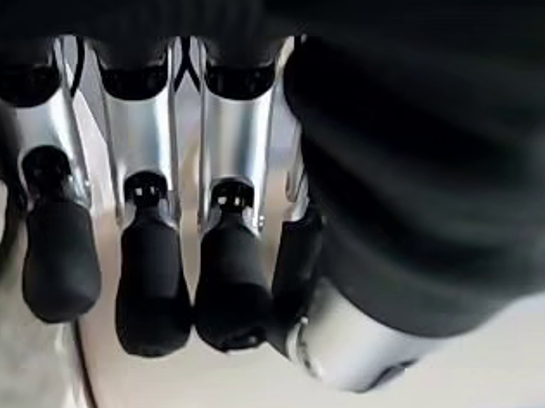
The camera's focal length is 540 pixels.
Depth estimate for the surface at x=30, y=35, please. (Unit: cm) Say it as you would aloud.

Eight centimetres.

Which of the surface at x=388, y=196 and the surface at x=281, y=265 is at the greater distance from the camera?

The surface at x=281, y=265.

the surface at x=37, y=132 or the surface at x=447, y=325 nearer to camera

The surface at x=447, y=325.

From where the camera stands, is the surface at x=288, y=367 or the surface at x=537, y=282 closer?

The surface at x=537, y=282.

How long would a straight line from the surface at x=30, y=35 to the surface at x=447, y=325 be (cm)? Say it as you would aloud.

Eight centimetres.

